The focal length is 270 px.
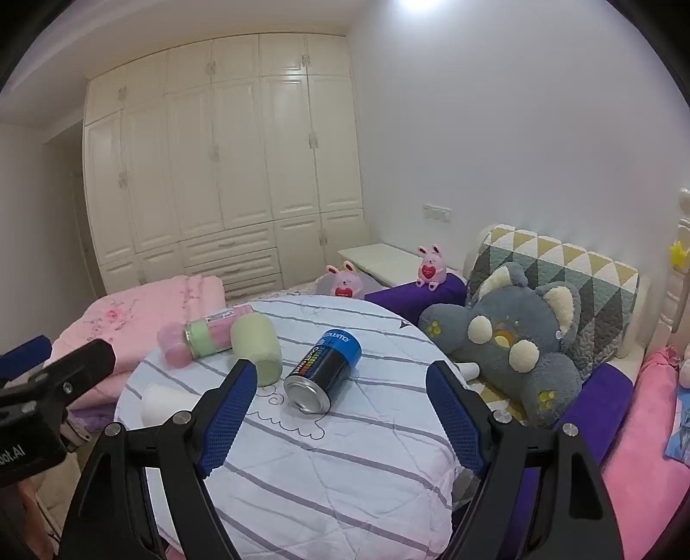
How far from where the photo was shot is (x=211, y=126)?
1.555m

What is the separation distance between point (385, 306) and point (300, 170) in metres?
1.549

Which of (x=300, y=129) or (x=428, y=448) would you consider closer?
(x=428, y=448)

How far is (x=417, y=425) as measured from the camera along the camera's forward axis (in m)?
0.274

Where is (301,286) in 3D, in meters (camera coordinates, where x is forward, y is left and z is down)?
(1.957, 0.283, -0.064)

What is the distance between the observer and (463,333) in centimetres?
79.6

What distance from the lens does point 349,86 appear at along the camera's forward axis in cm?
179.6

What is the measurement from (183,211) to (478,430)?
7.145 ft

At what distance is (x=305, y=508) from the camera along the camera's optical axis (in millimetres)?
185

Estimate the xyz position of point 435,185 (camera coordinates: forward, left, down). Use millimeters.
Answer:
(1348, -542, -620)

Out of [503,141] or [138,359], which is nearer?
[138,359]

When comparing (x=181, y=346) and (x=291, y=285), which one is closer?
(x=181, y=346)

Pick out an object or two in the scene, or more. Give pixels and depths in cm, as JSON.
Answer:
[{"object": "can", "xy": [321, 377], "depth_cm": 29.9}, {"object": "green cup", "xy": [258, 347], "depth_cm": 35.7}, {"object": "grey plush toy", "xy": [513, 340], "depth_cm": 64.0}]

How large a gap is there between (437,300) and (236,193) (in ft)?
5.463

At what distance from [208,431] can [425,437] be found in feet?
0.862

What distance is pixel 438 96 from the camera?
1062mm

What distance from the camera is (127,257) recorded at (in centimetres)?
163.0

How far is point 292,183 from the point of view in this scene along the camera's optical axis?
196.9 centimetres
